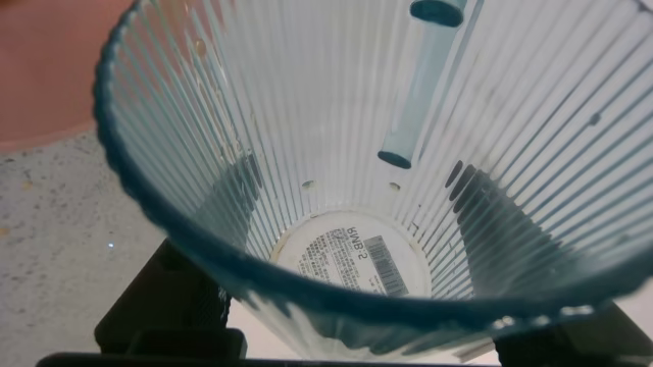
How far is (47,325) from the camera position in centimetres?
22.1

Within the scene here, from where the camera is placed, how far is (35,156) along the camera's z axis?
0.160m

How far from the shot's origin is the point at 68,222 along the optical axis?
0.202 metres

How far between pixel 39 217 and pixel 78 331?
134mm

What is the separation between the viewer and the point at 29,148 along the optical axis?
0.513ft

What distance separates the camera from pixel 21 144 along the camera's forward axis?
0.153m

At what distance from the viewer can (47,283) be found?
0.672 ft

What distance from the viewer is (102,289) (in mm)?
265

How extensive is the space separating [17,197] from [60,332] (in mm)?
136

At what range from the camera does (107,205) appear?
0.228m

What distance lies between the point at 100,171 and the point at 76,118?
1.77 inches

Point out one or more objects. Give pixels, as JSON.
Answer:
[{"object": "ribbed cup", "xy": [337, 121]}, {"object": "bowl", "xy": [51, 61]}]

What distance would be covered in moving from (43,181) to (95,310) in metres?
0.148

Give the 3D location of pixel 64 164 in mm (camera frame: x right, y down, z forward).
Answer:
(-142, -12, 179)

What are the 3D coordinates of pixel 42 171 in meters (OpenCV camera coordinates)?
(-0.144, -0.008, 0.167)
